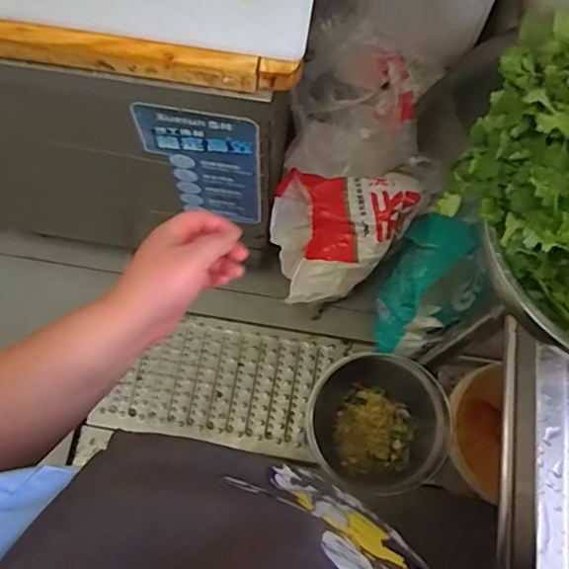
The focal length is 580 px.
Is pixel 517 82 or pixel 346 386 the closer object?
pixel 517 82

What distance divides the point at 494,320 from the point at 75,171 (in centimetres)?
83.5

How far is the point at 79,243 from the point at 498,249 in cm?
115.2

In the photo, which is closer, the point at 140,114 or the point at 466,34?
the point at 140,114

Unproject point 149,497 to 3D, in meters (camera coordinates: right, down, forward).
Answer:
(-0.063, 0.099, 0.270)

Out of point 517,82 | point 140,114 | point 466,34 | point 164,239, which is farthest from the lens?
point 466,34

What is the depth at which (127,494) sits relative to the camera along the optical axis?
0.874ft

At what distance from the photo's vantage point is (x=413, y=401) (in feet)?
3.562

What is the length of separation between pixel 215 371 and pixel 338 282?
0.434 metres

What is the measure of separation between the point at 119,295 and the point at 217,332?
36.85 inches

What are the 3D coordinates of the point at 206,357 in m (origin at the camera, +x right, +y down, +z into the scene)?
(-0.180, 0.168, 1.348)

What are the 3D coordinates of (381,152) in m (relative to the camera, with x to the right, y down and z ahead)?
(0.191, -0.260, 1.144)

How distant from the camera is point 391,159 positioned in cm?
114.0

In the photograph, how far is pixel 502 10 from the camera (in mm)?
1108

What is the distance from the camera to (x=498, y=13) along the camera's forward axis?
3.639 feet

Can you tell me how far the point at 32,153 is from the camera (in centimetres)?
105.1

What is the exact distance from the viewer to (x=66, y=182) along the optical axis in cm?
118.0

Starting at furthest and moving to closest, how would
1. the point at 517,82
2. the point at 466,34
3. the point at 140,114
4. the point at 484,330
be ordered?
the point at 466,34
the point at 484,330
the point at 140,114
the point at 517,82

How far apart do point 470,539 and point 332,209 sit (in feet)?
2.329

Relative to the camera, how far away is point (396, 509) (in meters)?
1.189

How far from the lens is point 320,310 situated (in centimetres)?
134.9

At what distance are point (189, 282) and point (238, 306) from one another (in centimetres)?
94.6

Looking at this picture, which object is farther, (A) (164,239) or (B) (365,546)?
(A) (164,239)
